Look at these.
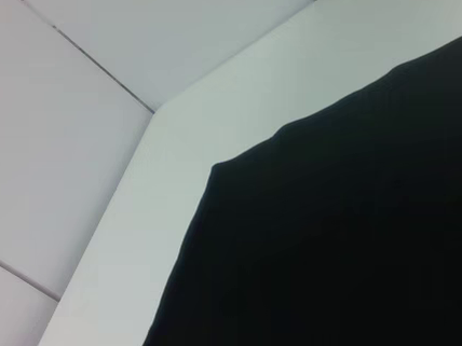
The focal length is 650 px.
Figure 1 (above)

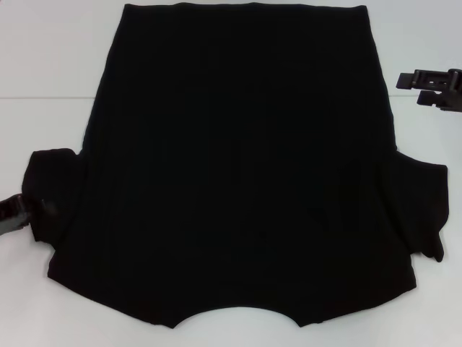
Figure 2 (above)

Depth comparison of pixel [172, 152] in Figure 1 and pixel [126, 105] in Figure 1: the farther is pixel [126, 105] in Figure 1.
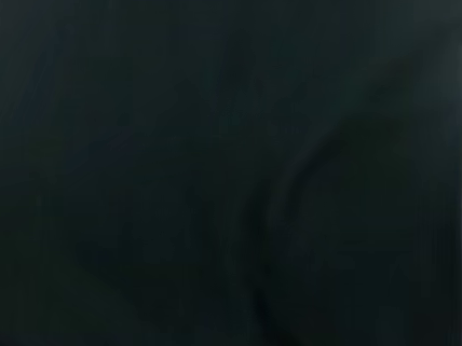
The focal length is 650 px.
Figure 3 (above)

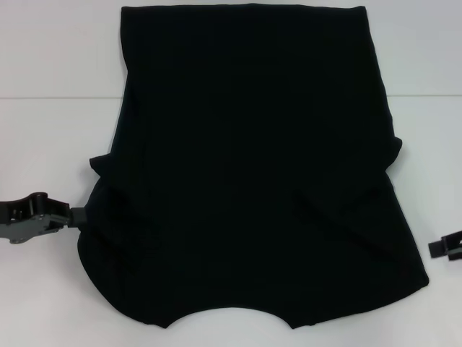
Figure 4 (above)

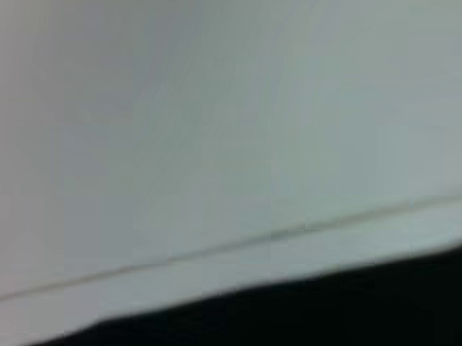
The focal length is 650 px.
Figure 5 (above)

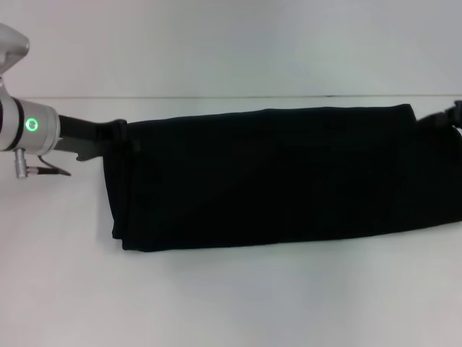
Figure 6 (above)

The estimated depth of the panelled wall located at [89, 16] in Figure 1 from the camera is 1107 millimeters.
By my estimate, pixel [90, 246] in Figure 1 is 1018 millimeters from the camera.
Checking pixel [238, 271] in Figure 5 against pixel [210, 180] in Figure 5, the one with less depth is pixel [238, 271] in Figure 5.
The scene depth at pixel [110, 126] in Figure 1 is 1148 millimeters.
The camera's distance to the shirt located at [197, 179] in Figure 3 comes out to 335 millimeters.
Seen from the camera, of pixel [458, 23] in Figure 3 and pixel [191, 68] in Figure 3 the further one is pixel [191, 68] in Figure 3.
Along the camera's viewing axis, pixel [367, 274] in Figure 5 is 330 millimeters out.
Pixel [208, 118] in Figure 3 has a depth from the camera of 339 millimeters.
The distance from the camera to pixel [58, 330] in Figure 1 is 892 millimeters.
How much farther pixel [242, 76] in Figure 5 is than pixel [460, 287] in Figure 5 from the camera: 207 millimeters.
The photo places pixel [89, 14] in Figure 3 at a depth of 413 millimeters.
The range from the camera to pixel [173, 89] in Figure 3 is 357 millimeters.
